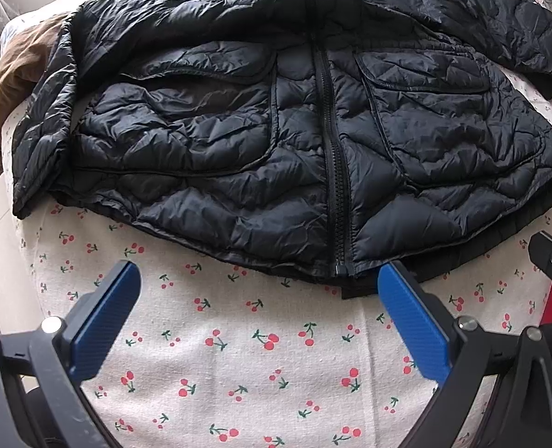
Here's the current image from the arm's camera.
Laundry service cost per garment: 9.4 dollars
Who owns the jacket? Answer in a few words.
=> Can't tell from the photo
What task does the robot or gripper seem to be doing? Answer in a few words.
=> Probably folding or handling a garment
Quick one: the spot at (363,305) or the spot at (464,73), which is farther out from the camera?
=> spot at (464,73)
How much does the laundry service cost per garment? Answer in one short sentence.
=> The laundry service costs 9.4 dollars per garment.
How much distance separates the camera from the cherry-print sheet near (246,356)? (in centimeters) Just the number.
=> 18.5
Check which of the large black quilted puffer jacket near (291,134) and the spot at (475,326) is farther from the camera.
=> large black quilted puffer jacket near (291,134)
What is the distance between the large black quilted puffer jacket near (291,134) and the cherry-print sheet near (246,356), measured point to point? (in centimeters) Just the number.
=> 17.9
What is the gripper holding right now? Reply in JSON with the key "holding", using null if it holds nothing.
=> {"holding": null}
